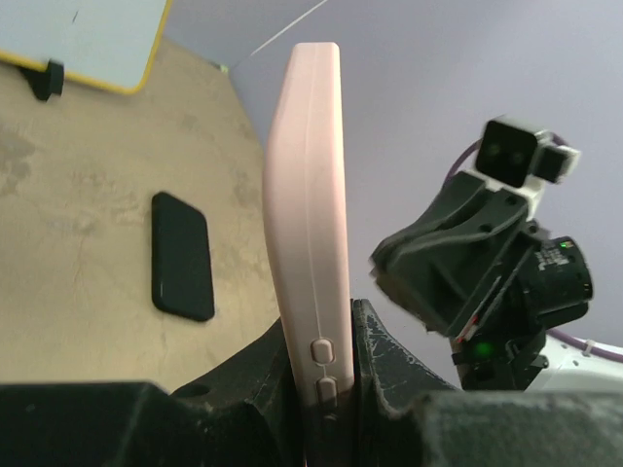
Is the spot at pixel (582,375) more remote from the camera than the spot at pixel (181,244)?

Nope

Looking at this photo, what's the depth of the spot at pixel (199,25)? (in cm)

Measured from the camera, the spot at pixel (199,25) is 75.7 centimeters away.

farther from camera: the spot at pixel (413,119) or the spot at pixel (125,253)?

As for the spot at pixel (413,119) and the spot at pixel (125,253), the farther away is the spot at pixel (413,119).

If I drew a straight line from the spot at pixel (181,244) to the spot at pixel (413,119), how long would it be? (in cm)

The spot at pixel (413,119) lies at a distance from the spot at pixel (181,244) of about 49.4 centimeters.

